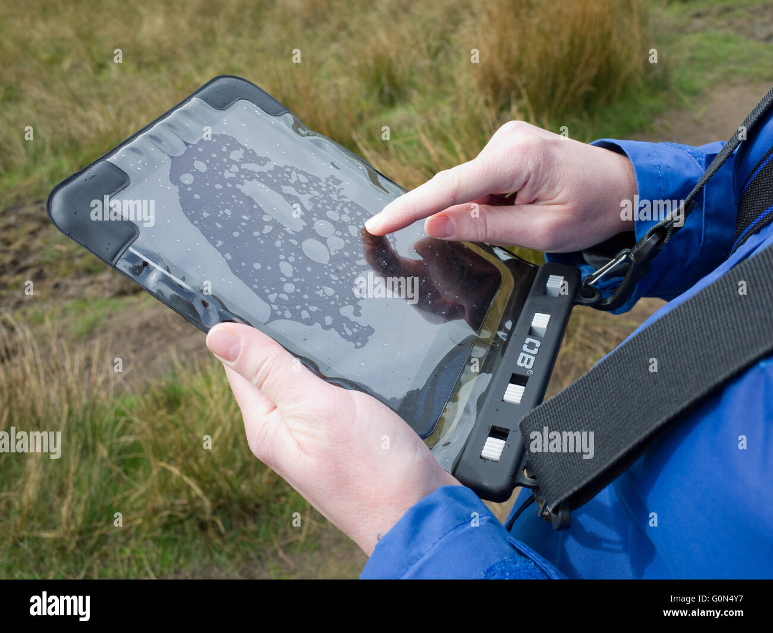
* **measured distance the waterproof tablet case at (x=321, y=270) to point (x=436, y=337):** 3 inches
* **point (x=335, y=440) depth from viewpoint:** 15 inches
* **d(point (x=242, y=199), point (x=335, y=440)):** 6 inches
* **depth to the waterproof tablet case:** 17 inches
